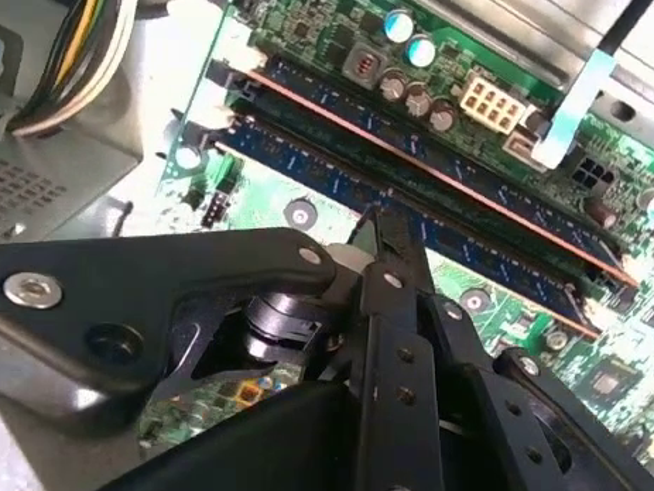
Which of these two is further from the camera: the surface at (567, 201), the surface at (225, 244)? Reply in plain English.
The surface at (567, 201) is further.
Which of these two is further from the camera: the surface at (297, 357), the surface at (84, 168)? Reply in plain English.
The surface at (84, 168) is further.
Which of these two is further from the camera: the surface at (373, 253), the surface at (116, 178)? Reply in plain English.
The surface at (116, 178) is further.
